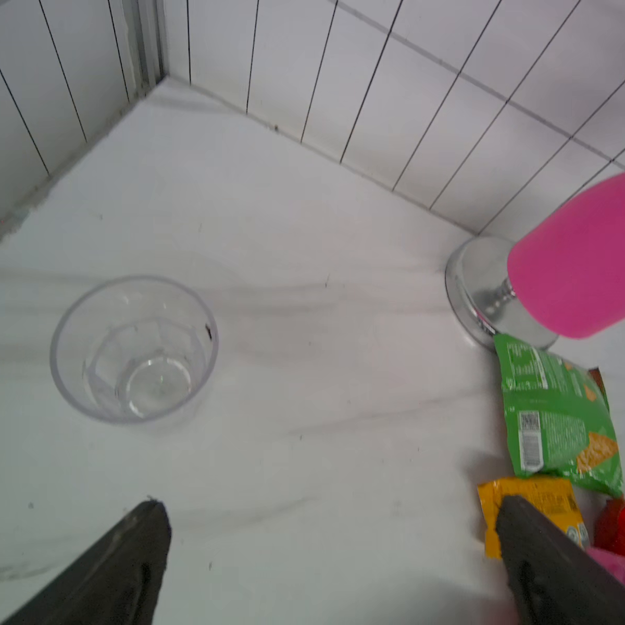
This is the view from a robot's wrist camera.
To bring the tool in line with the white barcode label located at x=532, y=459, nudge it right.
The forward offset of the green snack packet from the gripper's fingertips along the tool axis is 7 inches.
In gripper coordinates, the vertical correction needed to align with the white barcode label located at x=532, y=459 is 6 inches down.
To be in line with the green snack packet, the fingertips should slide 9 inches right.
